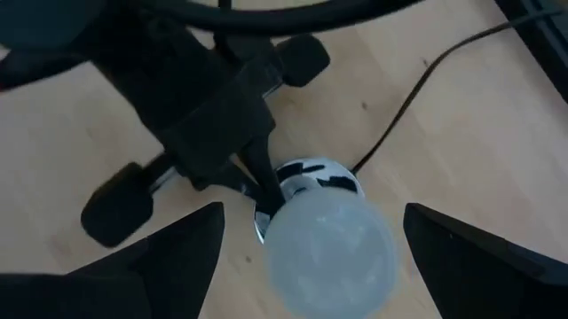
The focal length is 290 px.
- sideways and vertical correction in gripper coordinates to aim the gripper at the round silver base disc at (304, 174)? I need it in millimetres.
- Right: 5 mm; down: 43 mm.
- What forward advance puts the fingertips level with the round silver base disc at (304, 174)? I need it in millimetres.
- 137 mm.
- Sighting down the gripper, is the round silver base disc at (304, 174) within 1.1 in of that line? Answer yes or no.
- No.
